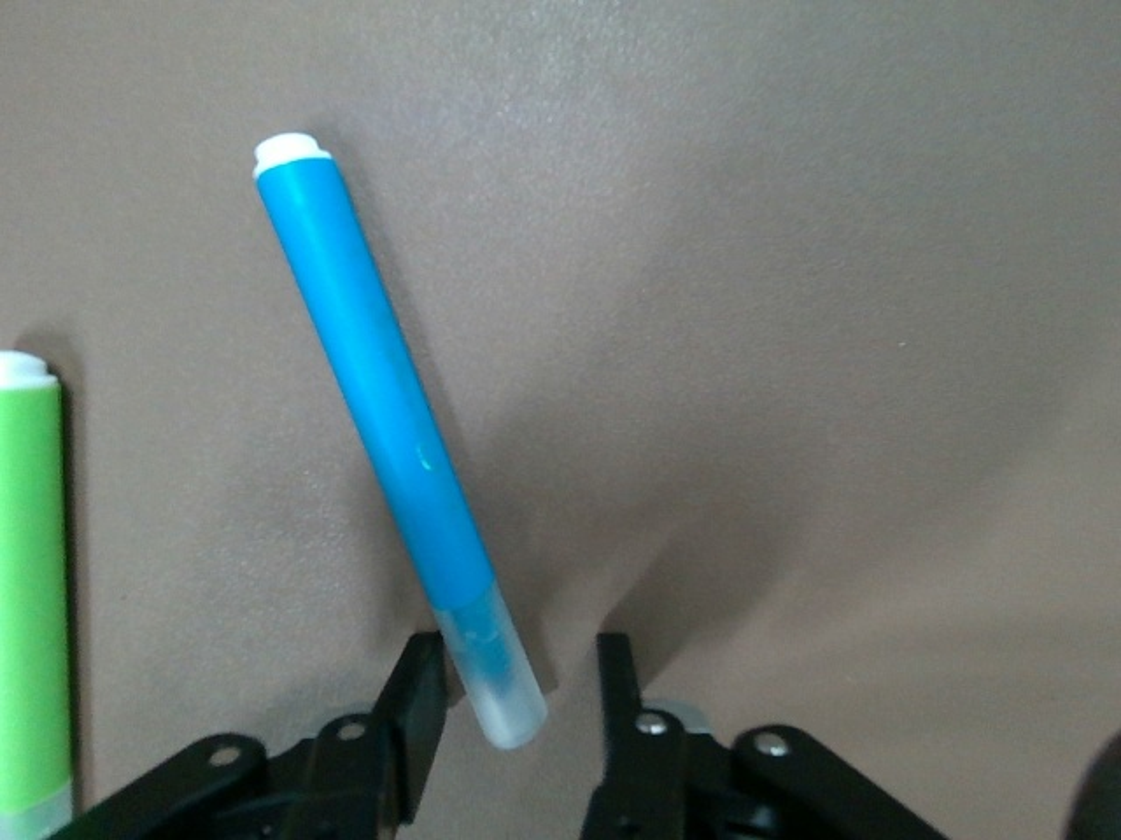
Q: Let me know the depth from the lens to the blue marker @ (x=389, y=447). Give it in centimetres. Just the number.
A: 13.0
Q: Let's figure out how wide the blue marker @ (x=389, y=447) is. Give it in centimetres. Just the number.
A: 1.5
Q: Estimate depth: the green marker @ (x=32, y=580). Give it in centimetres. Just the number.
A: 13.8
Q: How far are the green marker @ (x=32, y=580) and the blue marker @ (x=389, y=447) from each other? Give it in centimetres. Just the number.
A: 8.1
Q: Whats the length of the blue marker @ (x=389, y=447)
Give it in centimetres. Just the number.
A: 13.0
